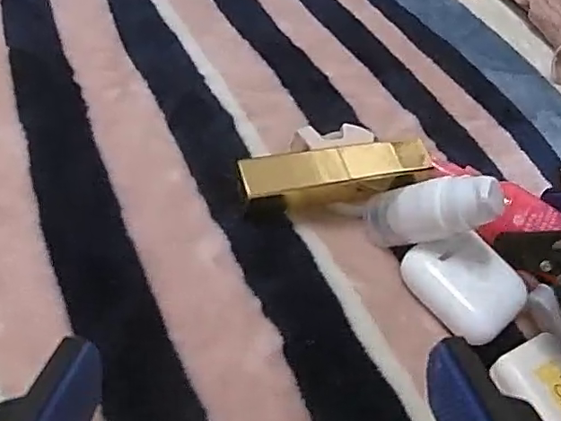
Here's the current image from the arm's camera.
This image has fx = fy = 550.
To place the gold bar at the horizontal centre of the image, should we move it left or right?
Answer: left
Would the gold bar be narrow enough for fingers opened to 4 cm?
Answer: Yep
